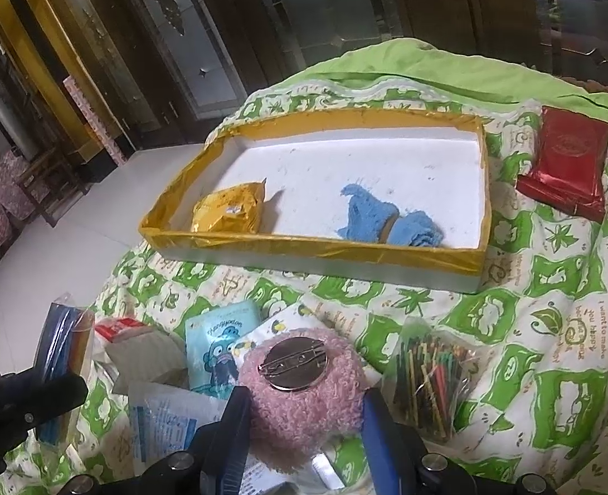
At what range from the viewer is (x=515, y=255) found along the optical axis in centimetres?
20.9

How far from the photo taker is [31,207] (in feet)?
8.492

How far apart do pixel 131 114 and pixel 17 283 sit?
1487 millimetres

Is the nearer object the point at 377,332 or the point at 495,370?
the point at 495,370

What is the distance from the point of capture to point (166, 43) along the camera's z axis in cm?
149.2

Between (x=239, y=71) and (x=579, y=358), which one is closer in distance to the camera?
(x=579, y=358)

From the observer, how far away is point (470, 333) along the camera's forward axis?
0.590ft

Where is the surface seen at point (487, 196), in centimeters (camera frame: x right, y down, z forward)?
(11.8, -3.7, 19.7)

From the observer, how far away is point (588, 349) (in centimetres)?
11.5

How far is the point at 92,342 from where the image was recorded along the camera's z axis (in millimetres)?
162

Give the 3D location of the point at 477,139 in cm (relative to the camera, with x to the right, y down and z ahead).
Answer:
(16.9, -11.3, 29.8)

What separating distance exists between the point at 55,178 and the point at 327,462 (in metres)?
3.219

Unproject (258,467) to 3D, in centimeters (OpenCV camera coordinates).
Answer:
(-2.4, 11.3, 14.9)

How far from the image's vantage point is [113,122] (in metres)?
2.297

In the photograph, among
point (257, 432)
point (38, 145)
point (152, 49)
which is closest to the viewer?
point (257, 432)

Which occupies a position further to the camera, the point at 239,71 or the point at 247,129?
the point at 239,71

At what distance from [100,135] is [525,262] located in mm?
2824

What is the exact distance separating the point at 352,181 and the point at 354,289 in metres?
0.123

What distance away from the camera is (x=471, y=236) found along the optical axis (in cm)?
23.2

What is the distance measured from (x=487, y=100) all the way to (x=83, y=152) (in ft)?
9.059

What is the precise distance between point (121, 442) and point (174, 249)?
0.172 meters

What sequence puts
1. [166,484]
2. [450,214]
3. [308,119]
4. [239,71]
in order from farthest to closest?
[239,71], [308,119], [450,214], [166,484]

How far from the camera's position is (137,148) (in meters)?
2.510
